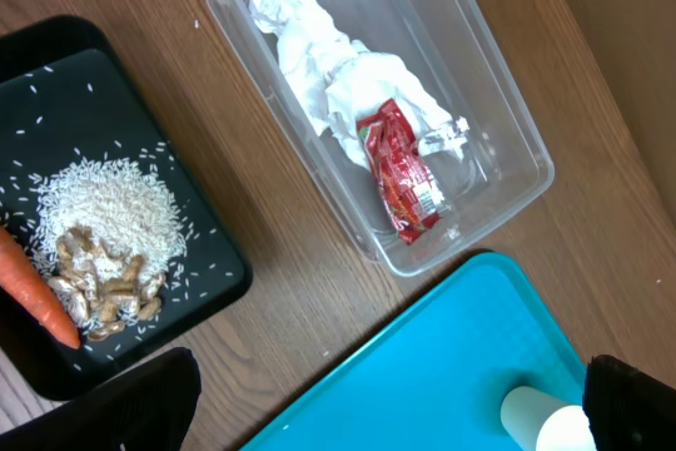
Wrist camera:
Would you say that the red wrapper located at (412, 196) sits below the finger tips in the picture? No.
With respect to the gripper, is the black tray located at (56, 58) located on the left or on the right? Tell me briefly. Left, as far as I can tell.
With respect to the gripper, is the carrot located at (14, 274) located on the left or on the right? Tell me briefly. Left, as far as I can tell.
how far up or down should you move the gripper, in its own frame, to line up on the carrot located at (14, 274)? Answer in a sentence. Shift 10.6 centimeters down.
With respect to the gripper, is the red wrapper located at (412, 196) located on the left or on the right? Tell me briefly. Right, as far as I can tell.
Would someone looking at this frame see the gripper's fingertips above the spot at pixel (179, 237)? No.
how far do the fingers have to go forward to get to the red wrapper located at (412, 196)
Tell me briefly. Roughly 31.3 centimeters.
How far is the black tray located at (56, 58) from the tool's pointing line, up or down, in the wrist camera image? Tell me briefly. Should be 5.0 centimeters up.
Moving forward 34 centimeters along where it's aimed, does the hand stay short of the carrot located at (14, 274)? No
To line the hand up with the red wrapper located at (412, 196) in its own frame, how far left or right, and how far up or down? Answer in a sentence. You'd move 1.9 centimeters right and 8.1 centimeters down.
